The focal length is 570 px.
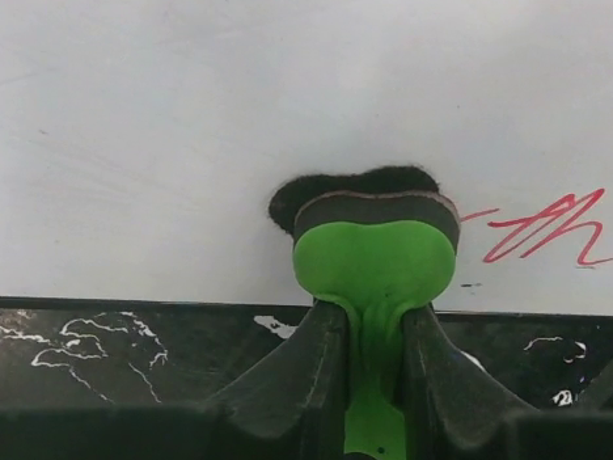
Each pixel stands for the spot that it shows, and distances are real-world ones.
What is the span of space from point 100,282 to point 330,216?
0.081 metres

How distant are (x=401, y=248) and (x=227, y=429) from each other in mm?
83

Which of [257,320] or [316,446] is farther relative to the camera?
[257,320]

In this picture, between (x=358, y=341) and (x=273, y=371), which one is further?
(x=358, y=341)

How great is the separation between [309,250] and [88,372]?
0.319 feet

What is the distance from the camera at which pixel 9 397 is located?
0.600 feet

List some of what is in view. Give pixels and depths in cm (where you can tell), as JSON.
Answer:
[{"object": "green eraser", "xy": [375, 261], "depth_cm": 12.1}, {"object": "whiteboard", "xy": [362, 51]}, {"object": "red handwriting", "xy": [552, 228]}]

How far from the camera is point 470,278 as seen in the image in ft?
0.538

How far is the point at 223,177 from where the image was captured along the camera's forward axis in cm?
13.4

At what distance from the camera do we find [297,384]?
8.7 centimetres

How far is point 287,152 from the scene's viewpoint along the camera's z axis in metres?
0.127

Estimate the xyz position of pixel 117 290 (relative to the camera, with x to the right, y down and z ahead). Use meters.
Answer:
(-0.054, 0.018, 0.172)

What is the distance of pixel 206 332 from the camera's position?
0.180 m

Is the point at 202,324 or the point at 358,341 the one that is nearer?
the point at 358,341

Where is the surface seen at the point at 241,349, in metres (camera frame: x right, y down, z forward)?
(-0.020, 0.037, 0.181)

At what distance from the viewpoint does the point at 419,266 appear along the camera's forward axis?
0.119m

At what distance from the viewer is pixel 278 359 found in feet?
0.325

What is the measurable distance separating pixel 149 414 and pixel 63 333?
0.520 feet
